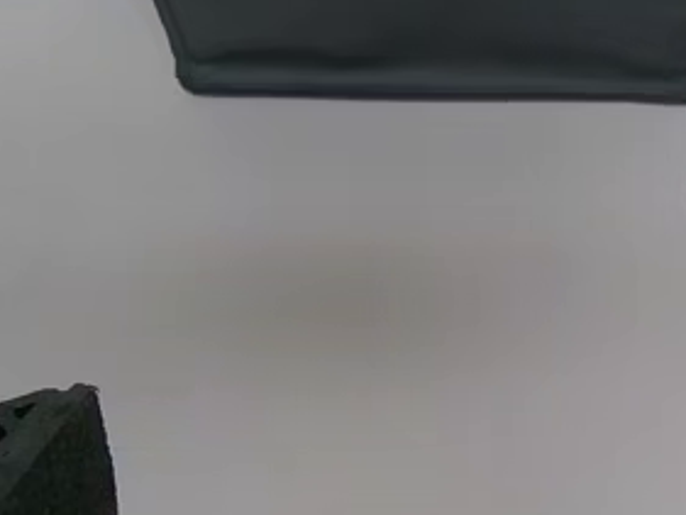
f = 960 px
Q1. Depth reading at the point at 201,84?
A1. ~22.3 inches

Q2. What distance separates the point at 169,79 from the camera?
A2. ~22.9 inches

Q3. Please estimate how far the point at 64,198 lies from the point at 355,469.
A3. ~8.8 inches

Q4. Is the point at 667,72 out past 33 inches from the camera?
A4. No

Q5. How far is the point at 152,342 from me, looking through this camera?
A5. ~19.6 inches

